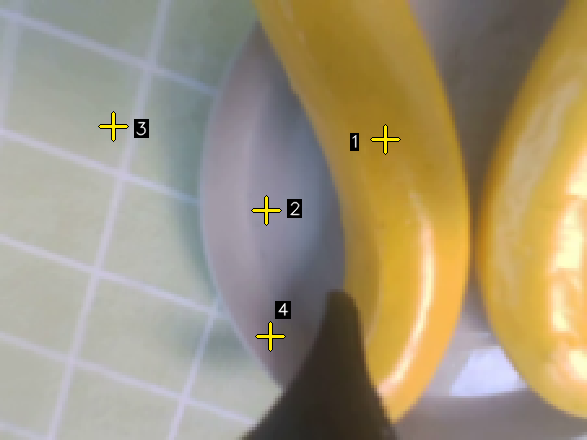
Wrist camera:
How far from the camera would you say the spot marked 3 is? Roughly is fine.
8 inches
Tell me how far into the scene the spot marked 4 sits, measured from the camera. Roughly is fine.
8 inches
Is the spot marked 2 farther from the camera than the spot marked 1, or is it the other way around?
the spot marked 2
